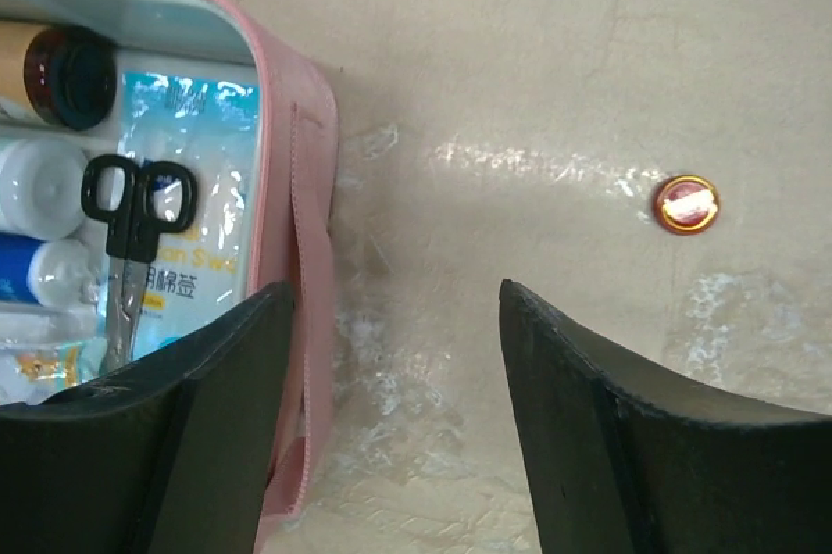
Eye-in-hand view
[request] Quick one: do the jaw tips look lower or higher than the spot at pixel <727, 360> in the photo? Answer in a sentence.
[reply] In the photo, the jaw tips appear higher than the spot at pixel <727, 360>.
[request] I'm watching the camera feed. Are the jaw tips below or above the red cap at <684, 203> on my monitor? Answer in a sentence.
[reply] The jaw tips appear below the red cap at <684, 203> in the frame.
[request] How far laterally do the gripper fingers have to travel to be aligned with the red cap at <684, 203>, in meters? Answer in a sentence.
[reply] The left/right gap between the gripper fingers and the red cap at <684, 203> measures 0.124 m right.
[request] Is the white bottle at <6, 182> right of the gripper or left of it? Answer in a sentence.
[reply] In this image, the white bottle at <6, 182> sits on the gripper's left.
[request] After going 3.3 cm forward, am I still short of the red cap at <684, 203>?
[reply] yes
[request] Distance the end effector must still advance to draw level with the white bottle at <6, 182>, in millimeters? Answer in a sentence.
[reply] Only counting the approach direction, the white bottle at <6, 182> is forward of the fingertip plane by 75 mm.
